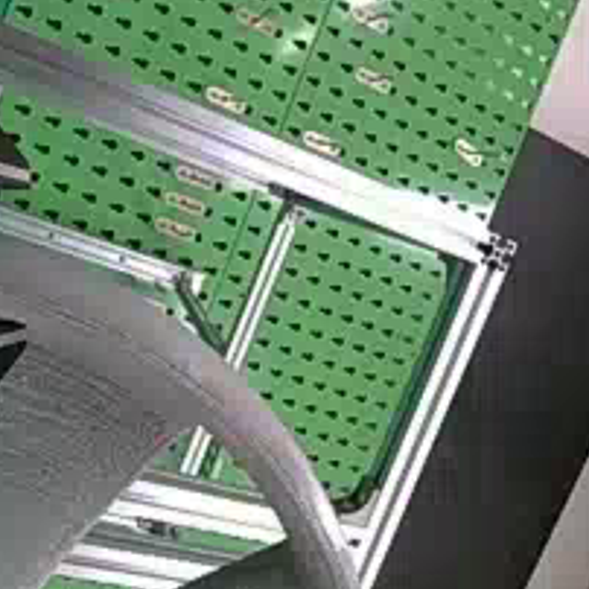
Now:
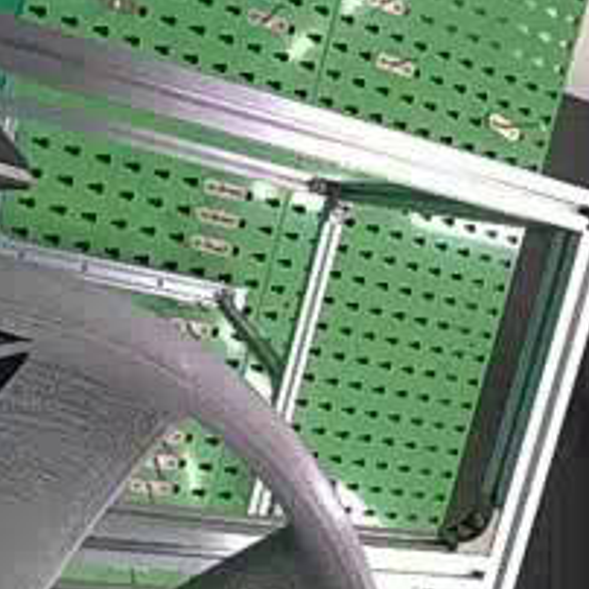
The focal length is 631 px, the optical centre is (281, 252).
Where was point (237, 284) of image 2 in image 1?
[196, 269]
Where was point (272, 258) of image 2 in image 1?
[233, 248]
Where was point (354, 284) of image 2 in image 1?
[308, 283]
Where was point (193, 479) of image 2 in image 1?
hidden
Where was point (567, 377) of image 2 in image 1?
[449, 383]
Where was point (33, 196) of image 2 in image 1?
hidden
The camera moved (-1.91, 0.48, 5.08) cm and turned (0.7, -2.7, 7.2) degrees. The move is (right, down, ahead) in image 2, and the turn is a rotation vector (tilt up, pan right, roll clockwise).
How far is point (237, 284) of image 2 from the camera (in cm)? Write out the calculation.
In image 1: (196, 269)
Lens distortion: small
With the camera's turn undone = (196, 269) rotated by (-0.7, 2.7, -7.2) degrees = (229, 285)
Shift in x = 229 - 237 = -8 px, too small to triangulate
Depth by eye: about 112.2 cm
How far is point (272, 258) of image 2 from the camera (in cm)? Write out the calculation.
In image 1: (233, 248)
Lens distortion: small
With the camera's turn undone = (233, 248) rotated by (-0.7, 2.7, -7.2) degrees = (263, 260)
Shift in x = 263 - 272 = -9 px, too small to triangulate
Depth by eye: about 113.8 cm
